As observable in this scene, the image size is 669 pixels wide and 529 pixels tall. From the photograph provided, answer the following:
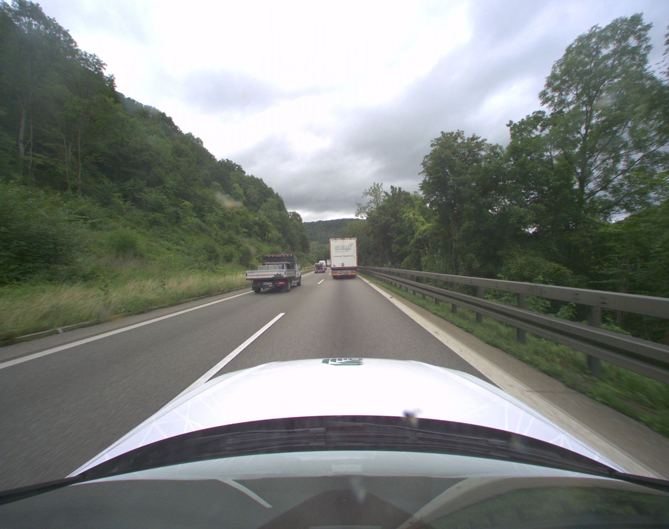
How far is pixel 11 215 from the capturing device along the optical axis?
10.1 meters

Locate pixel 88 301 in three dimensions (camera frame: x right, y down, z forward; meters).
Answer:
(-7.74, 1.17, 7.73)

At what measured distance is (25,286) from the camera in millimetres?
8234

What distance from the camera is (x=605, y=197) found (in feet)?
45.3

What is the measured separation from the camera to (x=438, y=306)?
818cm

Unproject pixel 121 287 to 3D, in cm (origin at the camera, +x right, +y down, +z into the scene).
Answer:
(-868, 96, 999)

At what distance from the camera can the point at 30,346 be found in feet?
16.7

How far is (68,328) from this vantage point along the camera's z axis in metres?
6.24

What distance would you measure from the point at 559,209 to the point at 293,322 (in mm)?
15171

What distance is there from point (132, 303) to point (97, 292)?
82.6 inches

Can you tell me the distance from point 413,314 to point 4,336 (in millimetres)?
9298

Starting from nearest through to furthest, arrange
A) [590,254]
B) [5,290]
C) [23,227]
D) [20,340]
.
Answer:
1. [20,340]
2. [5,290]
3. [23,227]
4. [590,254]

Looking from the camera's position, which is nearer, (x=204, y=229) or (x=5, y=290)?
(x=5, y=290)

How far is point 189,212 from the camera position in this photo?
60.6 m

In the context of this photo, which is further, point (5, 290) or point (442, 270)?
point (442, 270)

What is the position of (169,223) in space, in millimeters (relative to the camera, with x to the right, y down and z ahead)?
(-38151, -8866, 56329)

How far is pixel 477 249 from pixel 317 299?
1074cm

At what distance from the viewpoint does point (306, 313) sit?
7850 millimetres

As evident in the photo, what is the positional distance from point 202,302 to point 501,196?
16675 mm

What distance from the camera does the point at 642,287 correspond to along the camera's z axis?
8951 millimetres

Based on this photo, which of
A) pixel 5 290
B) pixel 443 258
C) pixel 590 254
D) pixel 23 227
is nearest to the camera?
pixel 5 290

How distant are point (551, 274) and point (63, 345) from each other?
56.3 feet

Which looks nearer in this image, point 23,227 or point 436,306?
point 436,306
